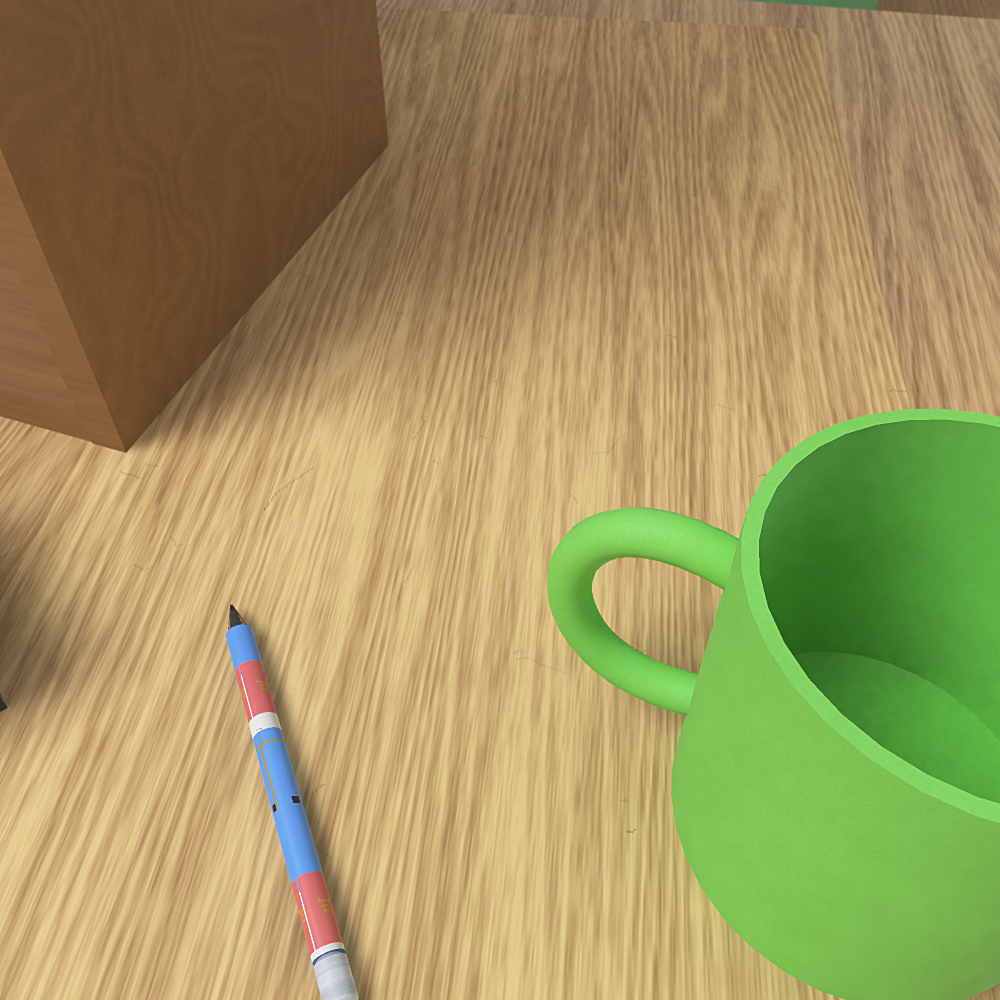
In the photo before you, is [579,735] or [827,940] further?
[579,735]

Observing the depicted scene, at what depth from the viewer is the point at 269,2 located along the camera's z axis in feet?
1.026

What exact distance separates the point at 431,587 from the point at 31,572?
0.370 ft

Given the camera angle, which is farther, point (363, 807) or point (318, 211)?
point (318, 211)

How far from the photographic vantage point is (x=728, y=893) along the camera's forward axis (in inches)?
7.90

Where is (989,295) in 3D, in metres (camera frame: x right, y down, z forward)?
(0.181, -0.076, 0.356)

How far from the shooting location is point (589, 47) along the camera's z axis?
19.42 inches

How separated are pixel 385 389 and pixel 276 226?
0.274 ft

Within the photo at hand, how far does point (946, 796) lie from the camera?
0.445ft

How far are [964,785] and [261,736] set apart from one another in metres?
0.166

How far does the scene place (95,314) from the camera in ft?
0.888

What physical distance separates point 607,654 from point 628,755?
3.2cm

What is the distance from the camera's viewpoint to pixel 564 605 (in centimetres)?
20.8

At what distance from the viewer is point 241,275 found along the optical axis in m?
0.339

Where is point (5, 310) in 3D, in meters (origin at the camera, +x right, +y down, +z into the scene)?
(-0.169, -0.065, 0.328)

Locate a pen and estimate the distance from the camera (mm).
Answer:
[290, 817], 216 mm

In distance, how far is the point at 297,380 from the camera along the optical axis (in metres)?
0.324

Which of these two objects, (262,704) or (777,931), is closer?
(777,931)
